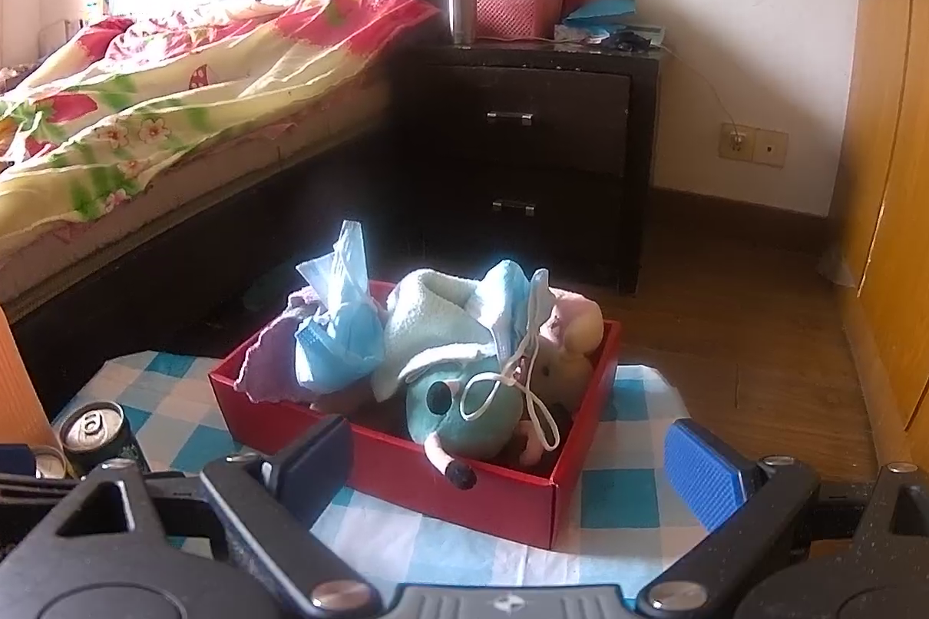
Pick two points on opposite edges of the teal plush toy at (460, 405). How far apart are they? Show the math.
Physical size: about 6.7 cm
Edge pixels: (429, 368), (499, 452)
Size in pixels = sqrt((499 - 429)^2 + (452 - 368)^2) = 109 px
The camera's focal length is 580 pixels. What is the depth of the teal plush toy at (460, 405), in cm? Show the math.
Distance = focal length * physical size / size in pixels = 580 * 6.7 / 109 = 35.7 cm
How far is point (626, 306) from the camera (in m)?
1.13
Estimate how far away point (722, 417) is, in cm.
84.0
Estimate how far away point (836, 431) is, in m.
0.79
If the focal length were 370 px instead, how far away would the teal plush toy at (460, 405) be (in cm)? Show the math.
Distance = focal length * physical size / size in pixels = 370 * 6.7 / 109 = 22.7 cm
